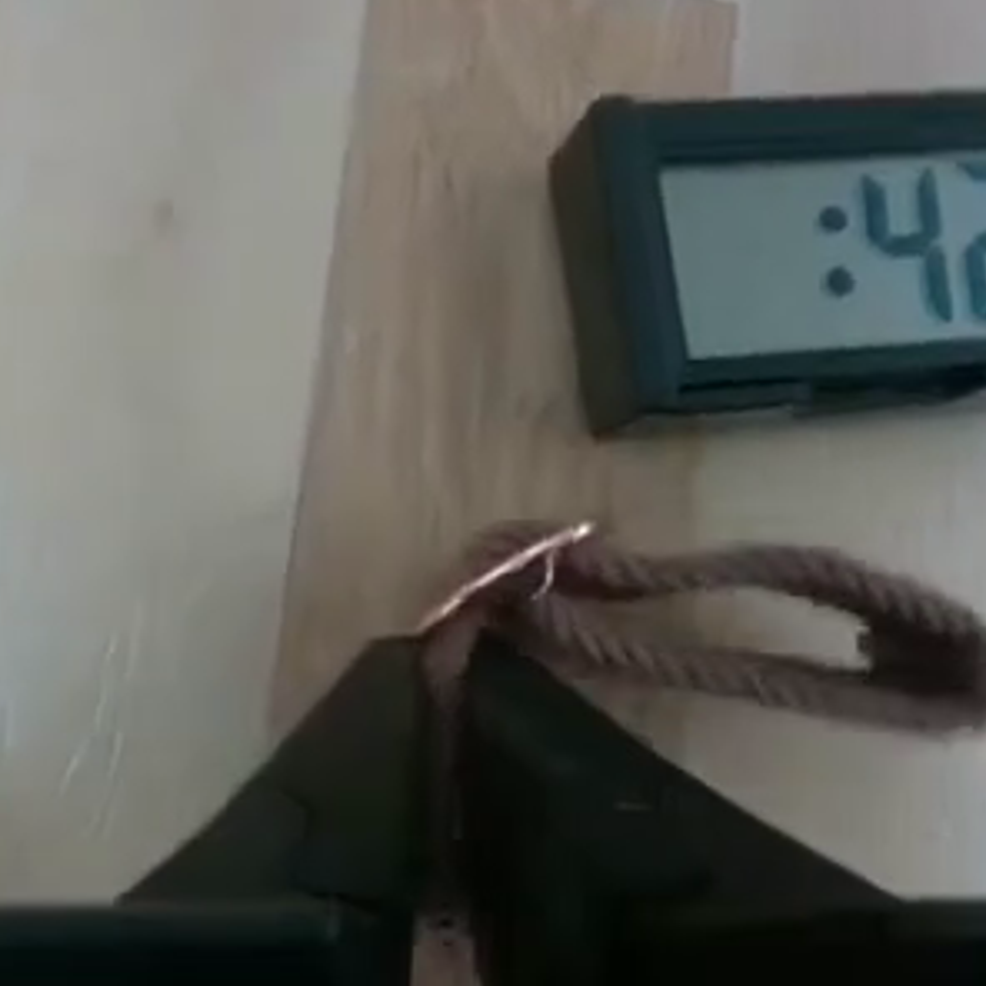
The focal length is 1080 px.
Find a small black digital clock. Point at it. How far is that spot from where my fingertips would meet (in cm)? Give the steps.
Where the fingertips would meet: at (440, 678), depth ~ 11.0 cm
Small black digital clock: at (847, 251), depth ~ 11.8 cm
Ahead = object depth - fingertip depth = 11.8 - 11.0 = 0.8 cm
Right of the fingertips ~ 4.5 cm
Down from the fingertips ~ -4.5 cm
Total distance = sqrt(ahead**2 + right**2 + down**2) = sqrt(0.8**2 + 4.5**2 + (-4.5)**2) = 6.4 cm
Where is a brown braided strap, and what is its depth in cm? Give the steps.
Pixel: (951, 664)
Edge pixels: (751, 696), (770, 548)
Apparent size = sqrt((770 - 751)**2 + (696 - 548)**2) = 149 px
True size ~ 1.7 cm
Depth = focal length * true size / apparent size = 1080 * 1.7 / 149 = 12.3 cm
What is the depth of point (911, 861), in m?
0.121
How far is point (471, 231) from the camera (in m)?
0.126
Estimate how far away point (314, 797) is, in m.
0.070
